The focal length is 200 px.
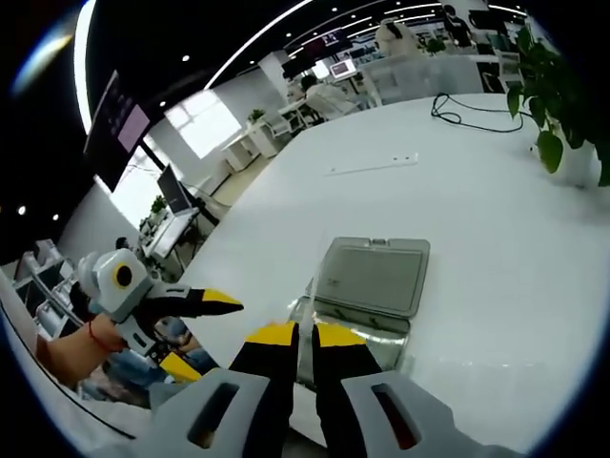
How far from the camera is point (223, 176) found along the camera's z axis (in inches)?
185.80

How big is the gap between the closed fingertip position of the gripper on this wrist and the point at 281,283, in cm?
26.5

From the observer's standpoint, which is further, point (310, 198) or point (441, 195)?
point (310, 198)

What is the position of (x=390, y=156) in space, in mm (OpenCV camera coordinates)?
(226, -205, 480)

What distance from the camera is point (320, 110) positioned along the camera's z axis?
5.958 ft

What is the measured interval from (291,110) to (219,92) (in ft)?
10.343

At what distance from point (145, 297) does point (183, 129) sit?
5.342m

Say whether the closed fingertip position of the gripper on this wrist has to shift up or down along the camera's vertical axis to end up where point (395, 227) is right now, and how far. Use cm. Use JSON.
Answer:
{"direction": "up", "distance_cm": 7.2}

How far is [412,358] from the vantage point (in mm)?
154

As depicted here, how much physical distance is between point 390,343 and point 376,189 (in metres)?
0.322

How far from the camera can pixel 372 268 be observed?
0.907 feet

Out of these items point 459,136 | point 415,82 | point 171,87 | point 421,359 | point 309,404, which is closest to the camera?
point 421,359

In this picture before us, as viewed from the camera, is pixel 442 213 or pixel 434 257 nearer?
pixel 434 257

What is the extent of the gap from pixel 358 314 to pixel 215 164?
17.186 feet

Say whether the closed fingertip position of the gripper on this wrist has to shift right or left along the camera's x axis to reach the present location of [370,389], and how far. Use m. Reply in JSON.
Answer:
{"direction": "right", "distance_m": 0.019}

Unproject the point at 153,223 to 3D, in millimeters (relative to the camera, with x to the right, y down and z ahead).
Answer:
(-2276, -144, 2398)

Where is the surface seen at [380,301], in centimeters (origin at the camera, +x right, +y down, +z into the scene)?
(9.4, 8.6, 23.1)

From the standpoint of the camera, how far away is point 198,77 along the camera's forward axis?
350.6 cm

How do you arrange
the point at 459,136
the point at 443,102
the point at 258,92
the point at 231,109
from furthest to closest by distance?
1. the point at 258,92
2. the point at 231,109
3. the point at 443,102
4. the point at 459,136

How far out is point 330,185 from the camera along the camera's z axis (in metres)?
0.532

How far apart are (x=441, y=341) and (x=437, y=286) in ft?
0.249

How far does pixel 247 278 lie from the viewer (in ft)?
1.479

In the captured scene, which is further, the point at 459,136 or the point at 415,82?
the point at 415,82

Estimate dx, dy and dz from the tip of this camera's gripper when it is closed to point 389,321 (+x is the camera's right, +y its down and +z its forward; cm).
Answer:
(9.2, 4.0, 7.9)

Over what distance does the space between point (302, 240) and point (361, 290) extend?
0.677 ft

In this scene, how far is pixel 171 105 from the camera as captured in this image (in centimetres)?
346.3

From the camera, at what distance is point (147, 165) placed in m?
3.338
